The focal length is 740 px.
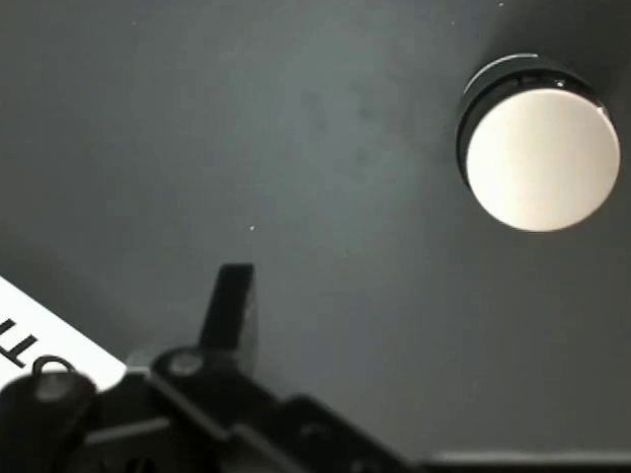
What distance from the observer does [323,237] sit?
429mm

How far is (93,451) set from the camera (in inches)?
4.26

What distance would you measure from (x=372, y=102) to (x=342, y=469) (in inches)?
12.88

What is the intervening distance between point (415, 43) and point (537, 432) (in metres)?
0.240

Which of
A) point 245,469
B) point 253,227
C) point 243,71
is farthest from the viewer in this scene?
point 253,227

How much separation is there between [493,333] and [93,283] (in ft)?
0.809

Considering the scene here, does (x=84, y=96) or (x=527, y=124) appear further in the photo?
(x=84, y=96)

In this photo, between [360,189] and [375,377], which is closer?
[360,189]

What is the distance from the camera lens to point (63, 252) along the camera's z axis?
466mm

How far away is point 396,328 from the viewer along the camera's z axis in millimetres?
439

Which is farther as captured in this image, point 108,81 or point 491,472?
point 108,81

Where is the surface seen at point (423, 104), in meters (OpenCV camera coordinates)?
(0.058, -0.070, 0.392)

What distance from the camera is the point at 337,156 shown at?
0.411 metres

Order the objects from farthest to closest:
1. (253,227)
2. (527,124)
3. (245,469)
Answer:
(253,227) → (527,124) → (245,469)

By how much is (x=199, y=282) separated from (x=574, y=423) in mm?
238

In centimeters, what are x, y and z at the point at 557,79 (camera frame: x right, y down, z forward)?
(9.5, -6.2, 28.9)

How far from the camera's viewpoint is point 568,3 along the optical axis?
1.185 feet

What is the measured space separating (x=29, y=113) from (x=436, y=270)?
0.255 meters

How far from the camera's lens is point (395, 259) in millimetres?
425

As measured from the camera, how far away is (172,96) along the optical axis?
417mm

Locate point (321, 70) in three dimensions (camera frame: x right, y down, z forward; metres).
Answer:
(0.003, -0.089, 0.396)

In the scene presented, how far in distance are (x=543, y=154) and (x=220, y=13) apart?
0.672 feet

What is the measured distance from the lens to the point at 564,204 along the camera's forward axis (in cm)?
27.8
